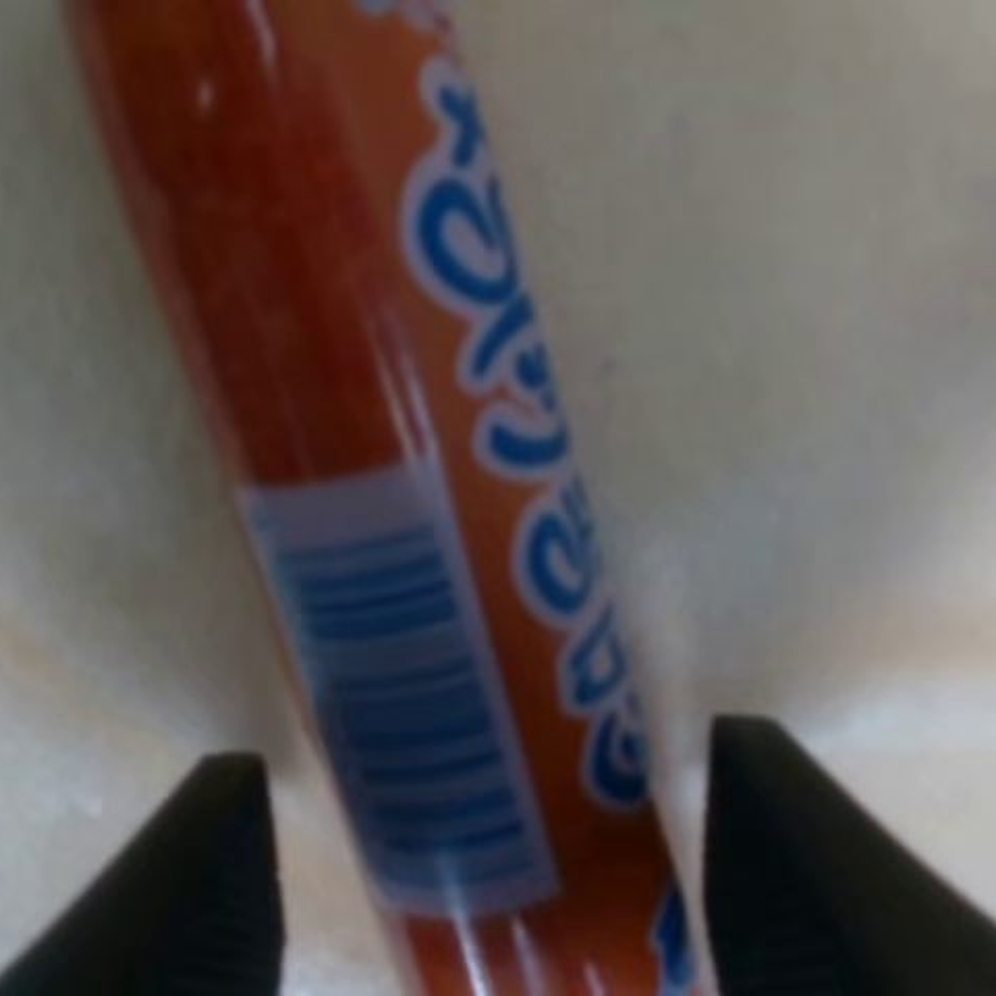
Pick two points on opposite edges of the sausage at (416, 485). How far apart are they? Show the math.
Real size ~ 2.6 cm
Endpoints: (252, 539), (567, 436)
Apparent size = sqrt((567 - 252)**2 + (539 - 436)**2) = 331 px
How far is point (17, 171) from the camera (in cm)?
11.0
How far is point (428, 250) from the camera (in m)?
0.090
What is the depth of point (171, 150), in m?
0.087
